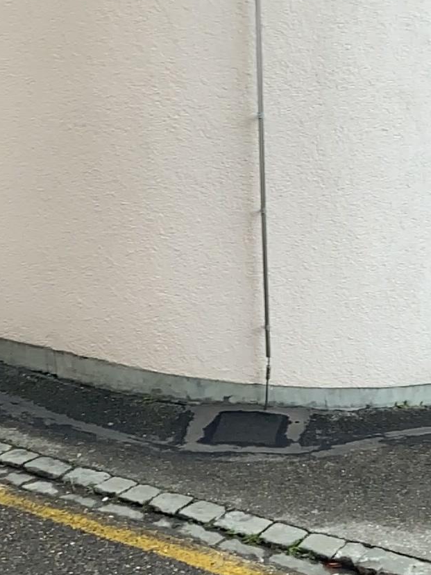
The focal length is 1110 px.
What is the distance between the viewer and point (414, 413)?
494 cm

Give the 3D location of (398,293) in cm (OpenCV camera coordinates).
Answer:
(82, 3, 496)

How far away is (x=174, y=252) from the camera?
4.83 metres

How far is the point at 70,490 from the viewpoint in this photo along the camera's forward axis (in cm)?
412

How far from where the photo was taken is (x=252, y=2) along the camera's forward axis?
454cm

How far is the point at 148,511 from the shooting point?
3918 mm

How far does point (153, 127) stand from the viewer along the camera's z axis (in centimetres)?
473

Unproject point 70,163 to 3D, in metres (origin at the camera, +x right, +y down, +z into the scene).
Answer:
(-0.65, -0.55, 4.93)

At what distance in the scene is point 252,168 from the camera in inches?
185

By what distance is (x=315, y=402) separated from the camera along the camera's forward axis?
4963 millimetres

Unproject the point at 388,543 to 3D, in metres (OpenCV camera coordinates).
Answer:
(0.57, 0.84, 3.64)

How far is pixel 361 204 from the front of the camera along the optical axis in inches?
189
